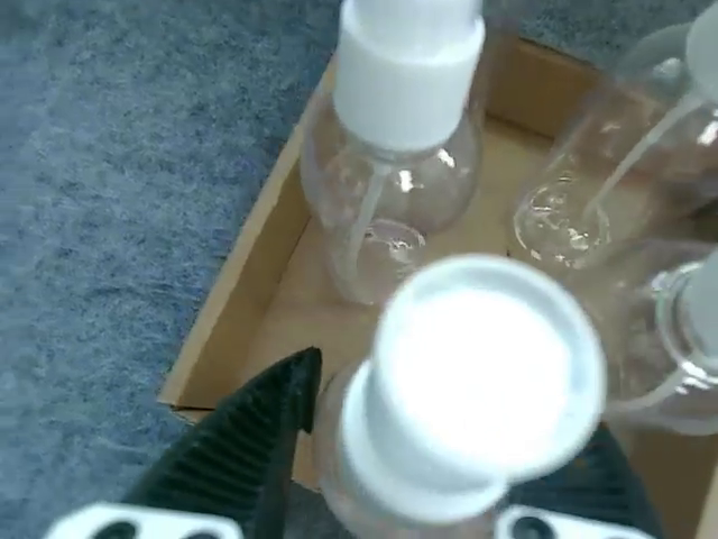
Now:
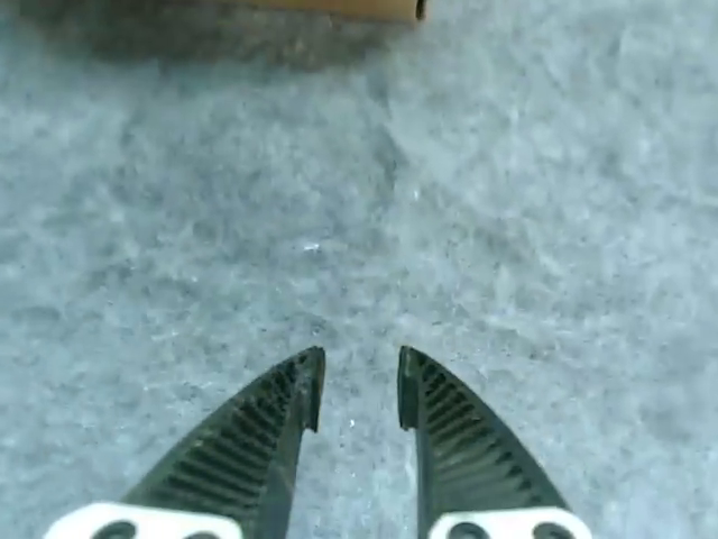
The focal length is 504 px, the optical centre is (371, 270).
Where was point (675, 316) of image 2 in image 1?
out of view
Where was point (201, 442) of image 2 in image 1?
on the gripper
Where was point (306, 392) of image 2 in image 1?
on the gripper
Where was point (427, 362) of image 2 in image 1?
on the gripper
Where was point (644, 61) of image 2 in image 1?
out of view
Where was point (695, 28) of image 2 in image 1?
out of view
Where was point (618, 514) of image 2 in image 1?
out of view
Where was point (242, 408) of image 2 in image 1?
on the gripper
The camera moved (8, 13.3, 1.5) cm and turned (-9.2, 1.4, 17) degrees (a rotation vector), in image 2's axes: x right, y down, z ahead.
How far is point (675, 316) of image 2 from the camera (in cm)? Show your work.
Match in image 1: out of view, so can't triangulate
Depth by eye ≈ 15.7 cm
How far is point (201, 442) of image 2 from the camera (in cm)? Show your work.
Match in image 1: it moves with the camera, so can't triangulate
Depth by eye ≈ 8.8 cm
